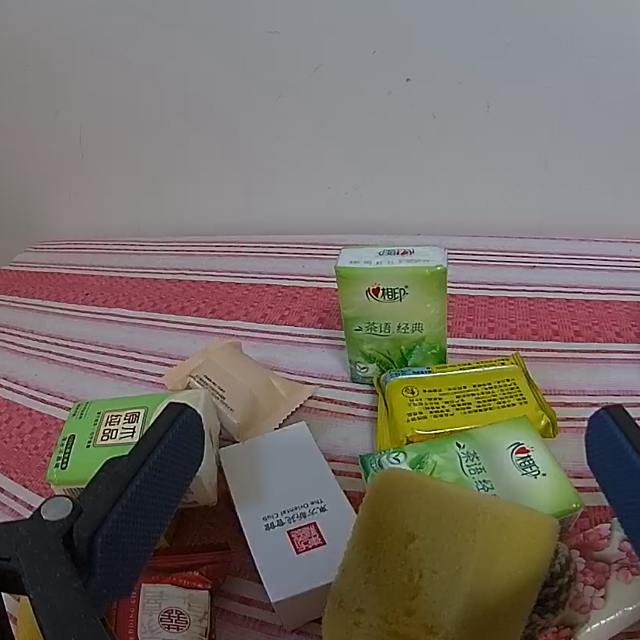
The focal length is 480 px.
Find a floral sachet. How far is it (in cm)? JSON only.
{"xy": [598, 584], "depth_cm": 12.8}
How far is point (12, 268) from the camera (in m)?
0.405
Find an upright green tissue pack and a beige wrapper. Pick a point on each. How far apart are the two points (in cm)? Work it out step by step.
Upright green tissue pack: at (392, 312), depth ≈ 23.1 cm
Beige wrapper: at (233, 386), depth ≈ 22.7 cm
Gap in the image plane ≈ 8.8 cm
Depth gap = 23.1 − 22.7 = 0.4 cm
Distance = √(gap in the image plane² + depth gap²) = √(8.8² + 0.4²) = 8.8 cm
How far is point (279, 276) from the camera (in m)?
0.359
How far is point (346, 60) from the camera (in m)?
0.364
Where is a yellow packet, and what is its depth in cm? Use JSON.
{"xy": [462, 405], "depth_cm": 20.9}
